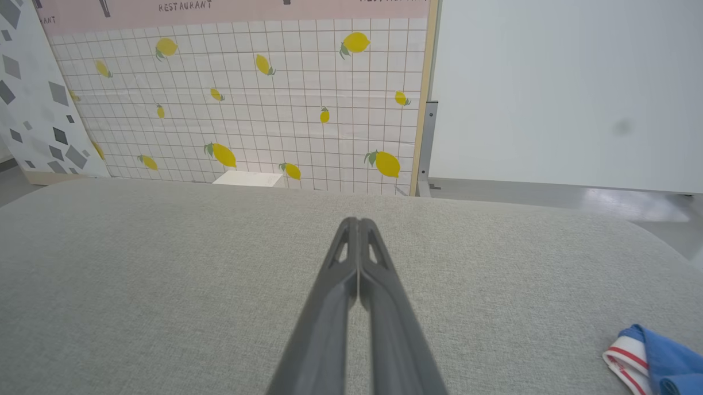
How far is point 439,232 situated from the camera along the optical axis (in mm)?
368

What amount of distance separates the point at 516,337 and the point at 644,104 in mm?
1152

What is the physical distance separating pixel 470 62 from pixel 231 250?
0.94 meters

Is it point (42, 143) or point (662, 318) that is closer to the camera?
point (662, 318)

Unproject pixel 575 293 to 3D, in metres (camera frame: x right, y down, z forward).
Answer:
(0.224, 0.096, 0.279)

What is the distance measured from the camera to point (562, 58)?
2.893 ft

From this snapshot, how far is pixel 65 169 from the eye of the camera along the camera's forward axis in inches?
48.91

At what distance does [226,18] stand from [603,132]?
128.4 cm

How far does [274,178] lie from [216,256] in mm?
716

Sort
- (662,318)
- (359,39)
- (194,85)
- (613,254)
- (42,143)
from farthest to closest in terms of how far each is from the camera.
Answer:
(42,143)
(194,85)
(359,39)
(613,254)
(662,318)

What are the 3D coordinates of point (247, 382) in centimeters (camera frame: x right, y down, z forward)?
(-7.7, 13.9, 20.7)

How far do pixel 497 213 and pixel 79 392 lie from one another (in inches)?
19.25

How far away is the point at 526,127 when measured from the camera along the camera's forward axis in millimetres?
1000

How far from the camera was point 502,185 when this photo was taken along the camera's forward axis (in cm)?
112.8

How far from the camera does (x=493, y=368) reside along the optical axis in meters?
0.21

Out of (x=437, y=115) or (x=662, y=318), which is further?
(x=437, y=115)

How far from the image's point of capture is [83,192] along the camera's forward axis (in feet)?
1.59

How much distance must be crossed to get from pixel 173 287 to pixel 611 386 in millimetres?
386

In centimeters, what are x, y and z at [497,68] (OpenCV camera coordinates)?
(47.7, -42.0, 92.2)

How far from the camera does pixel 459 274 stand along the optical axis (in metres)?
0.30

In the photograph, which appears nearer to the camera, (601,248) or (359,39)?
(601,248)

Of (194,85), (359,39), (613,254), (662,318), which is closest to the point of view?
(662,318)

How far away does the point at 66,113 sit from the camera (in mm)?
1062
